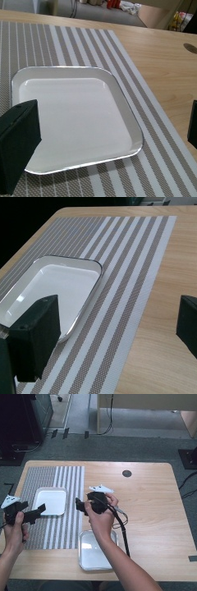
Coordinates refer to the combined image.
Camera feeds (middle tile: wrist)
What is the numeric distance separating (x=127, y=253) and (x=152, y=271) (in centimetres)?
6.1

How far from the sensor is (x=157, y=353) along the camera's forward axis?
0.197 m

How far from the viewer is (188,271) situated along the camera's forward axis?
25.0cm

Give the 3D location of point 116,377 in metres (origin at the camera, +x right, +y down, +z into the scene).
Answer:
(0.020, 0.090, 0.195)

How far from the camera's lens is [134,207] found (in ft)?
1.288

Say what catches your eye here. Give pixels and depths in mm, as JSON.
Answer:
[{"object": "tray", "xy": [53, 285], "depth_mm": 314}]

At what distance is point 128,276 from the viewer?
10.88 inches

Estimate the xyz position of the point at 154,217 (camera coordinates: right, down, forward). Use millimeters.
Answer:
(111, -153, 347)

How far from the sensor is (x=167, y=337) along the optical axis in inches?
8.05

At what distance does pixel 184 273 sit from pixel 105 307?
0.400 feet

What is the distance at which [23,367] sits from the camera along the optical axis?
6.9 centimetres

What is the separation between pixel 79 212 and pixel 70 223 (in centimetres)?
4.8

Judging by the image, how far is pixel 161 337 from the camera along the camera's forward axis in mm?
207

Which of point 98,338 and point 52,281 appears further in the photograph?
point 52,281

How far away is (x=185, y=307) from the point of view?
0.089 meters

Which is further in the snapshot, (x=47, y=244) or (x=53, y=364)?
(x=47, y=244)

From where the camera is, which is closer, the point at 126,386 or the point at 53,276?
the point at 126,386

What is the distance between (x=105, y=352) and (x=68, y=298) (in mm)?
110
